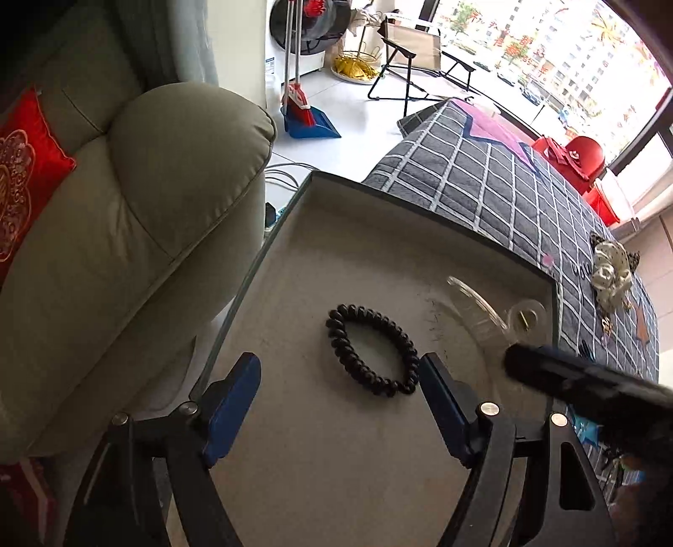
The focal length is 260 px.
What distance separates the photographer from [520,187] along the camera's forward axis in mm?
259

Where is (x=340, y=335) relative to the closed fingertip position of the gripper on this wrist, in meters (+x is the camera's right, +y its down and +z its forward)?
(0.001, -0.008, 0.014)

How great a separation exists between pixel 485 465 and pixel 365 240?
0.155m

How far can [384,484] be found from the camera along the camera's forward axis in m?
0.123

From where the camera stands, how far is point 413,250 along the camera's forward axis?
17.9 centimetres

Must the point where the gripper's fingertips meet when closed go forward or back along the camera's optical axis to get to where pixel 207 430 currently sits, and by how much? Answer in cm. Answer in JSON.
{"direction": "back", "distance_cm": 6.9}

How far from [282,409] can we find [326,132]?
116.5 cm

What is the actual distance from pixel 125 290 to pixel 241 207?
217 mm

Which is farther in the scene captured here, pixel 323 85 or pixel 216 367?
pixel 323 85

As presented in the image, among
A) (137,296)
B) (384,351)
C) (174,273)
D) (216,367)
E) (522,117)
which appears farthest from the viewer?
(522,117)

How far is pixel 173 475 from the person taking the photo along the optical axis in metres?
0.043

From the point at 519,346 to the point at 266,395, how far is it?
5.44 inches

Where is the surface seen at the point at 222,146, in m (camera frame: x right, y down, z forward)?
(-0.155, -0.188, 0.284)

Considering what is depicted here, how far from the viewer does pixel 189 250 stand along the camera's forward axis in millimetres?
330

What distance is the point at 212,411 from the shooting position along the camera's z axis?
6.9 cm

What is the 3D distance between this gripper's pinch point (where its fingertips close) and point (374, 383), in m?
0.029

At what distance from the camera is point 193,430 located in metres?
0.060

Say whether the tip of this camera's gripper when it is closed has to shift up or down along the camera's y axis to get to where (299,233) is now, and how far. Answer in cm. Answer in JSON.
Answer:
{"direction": "up", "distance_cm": 7.1}

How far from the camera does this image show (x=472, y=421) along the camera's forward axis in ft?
0.217

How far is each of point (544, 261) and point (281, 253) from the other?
0.263 meters

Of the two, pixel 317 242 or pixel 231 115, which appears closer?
pixel 317 242

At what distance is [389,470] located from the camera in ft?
0.415

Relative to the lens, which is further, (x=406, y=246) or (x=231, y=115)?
(x=231, y=115)

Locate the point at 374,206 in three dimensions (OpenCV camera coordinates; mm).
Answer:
(24, -55, 168)

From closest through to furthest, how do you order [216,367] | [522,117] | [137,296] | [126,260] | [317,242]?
[216,367] < [317,242] < [126,260] < [137,296] < [522,117]

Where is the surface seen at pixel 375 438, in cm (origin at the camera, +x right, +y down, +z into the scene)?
(2.2, 8.9, 13.4)

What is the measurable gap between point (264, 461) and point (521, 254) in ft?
0.900
